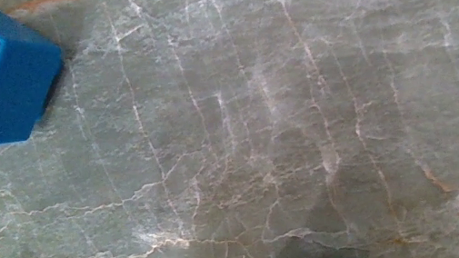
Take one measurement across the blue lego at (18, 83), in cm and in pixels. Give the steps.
Actual span: about 3.4 cm
Opposite edges: (18, 23), (18, 141)
Span in pixels = 141 - 23 = 118 px
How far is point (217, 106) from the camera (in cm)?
10.1
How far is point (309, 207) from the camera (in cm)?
9.9
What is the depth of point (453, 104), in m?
0.09
